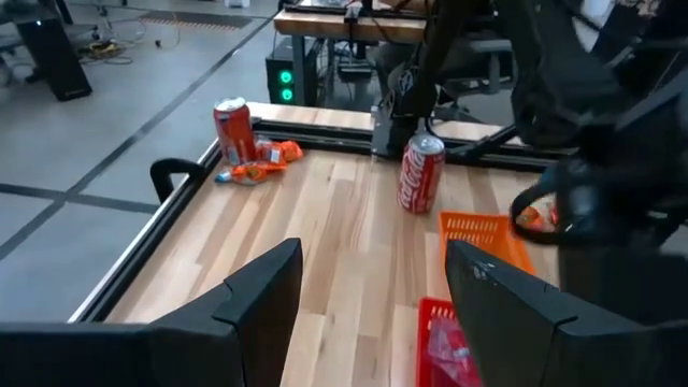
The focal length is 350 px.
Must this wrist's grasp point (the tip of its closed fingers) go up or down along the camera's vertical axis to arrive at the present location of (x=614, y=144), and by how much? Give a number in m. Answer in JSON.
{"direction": "up", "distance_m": 0.054}

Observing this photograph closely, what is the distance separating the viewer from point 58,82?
2675mm

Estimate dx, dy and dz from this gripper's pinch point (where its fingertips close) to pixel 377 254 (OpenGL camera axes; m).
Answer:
(0.038, -0.069, -0.425)

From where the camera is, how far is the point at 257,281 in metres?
0.074

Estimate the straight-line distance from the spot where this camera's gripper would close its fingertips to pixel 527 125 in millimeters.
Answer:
249

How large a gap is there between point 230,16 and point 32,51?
2600 millimetres

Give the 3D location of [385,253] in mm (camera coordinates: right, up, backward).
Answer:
(60, -87, -537)

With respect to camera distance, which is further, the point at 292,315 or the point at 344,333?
the point at 344,333

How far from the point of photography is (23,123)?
2467 millimetres

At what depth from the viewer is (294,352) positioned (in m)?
0.417

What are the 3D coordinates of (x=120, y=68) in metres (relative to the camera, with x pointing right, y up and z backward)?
(-2.115, 1.204, -3.240)

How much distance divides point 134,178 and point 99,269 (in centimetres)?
66.8

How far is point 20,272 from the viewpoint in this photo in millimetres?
1508

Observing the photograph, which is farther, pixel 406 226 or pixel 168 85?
pixel 168 85

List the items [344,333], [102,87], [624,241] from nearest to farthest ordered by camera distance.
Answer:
[624,241] → [344,333] → [102,87]

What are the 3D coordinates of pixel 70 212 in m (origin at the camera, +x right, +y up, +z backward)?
(-1.442, -0.083, -1.803)

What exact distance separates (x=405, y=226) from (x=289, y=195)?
0.706 ft

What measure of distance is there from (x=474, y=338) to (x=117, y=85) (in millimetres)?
3637

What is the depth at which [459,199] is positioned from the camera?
638 millimetres

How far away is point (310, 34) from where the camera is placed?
1603 millimetres

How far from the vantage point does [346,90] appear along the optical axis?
2.738m

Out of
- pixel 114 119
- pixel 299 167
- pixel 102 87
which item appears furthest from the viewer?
pixel 102 87

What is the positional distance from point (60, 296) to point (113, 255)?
0.244 m

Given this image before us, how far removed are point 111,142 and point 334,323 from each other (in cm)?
248.2

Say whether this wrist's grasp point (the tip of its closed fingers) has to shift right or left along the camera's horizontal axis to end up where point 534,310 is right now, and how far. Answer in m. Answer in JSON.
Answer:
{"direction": "right", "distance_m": 0.025}

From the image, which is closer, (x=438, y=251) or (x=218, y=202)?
(x=438, y=251)

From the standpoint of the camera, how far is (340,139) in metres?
0.760
